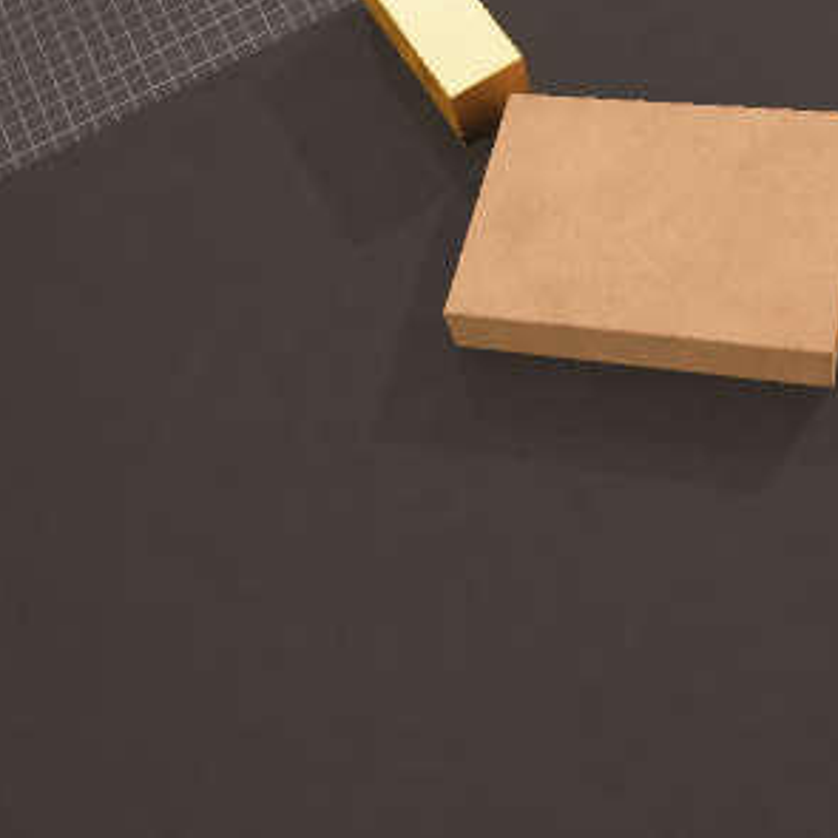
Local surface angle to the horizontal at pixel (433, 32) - 0 degrees
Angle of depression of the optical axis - 57 degrees
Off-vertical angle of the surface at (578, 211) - 90 degrees
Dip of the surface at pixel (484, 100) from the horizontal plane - 90 degrees
